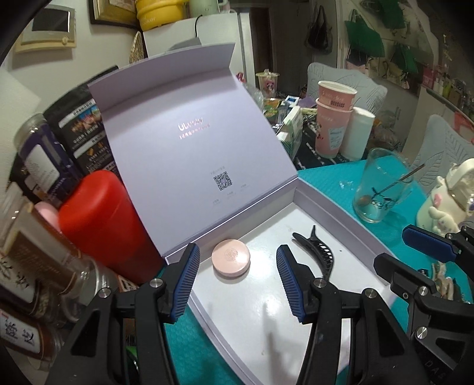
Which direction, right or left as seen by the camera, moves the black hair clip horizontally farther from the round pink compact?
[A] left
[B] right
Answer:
[B] right
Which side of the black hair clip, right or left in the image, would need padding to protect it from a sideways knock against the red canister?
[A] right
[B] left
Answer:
[B] left
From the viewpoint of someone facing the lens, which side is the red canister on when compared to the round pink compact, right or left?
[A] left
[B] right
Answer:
[B] right
